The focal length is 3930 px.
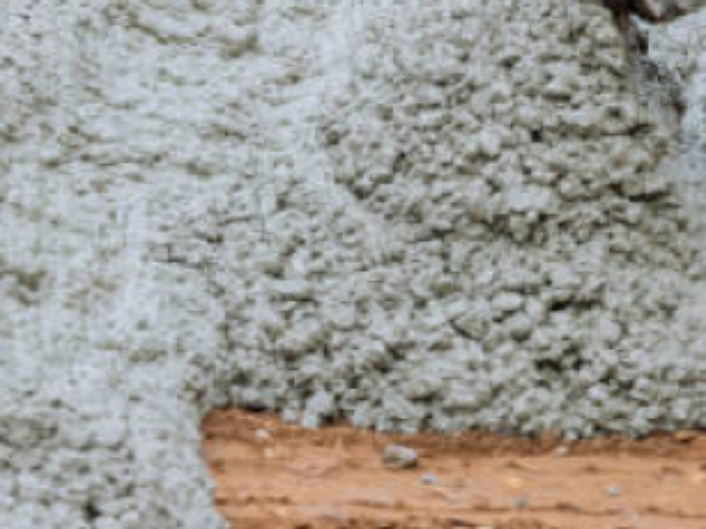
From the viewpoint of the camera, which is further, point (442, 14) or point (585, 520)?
point (442, 14)

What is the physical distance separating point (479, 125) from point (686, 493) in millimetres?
875

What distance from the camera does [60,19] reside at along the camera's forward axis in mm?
6301

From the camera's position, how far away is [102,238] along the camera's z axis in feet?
18.7

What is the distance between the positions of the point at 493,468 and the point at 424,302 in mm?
410

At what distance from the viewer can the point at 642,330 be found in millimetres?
5595

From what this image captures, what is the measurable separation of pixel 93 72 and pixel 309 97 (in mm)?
356

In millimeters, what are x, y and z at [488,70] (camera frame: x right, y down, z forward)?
(204, -292, 5897)

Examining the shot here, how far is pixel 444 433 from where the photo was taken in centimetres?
543

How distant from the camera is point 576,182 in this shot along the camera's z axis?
5.78m

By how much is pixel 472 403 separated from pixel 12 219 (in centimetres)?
72

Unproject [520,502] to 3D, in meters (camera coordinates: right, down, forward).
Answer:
(0.22, 0.31, 5.09)

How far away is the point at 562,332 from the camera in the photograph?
18.2ft

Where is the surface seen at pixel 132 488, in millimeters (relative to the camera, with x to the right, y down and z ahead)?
(-265, 269, 4745)

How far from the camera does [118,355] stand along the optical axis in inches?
208

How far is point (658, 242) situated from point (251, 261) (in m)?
0.62

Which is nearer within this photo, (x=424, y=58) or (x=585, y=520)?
(x=585, y=520)

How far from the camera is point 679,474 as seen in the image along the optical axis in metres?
5.27

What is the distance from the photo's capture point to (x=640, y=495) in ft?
16.9

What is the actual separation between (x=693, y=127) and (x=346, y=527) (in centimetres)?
188
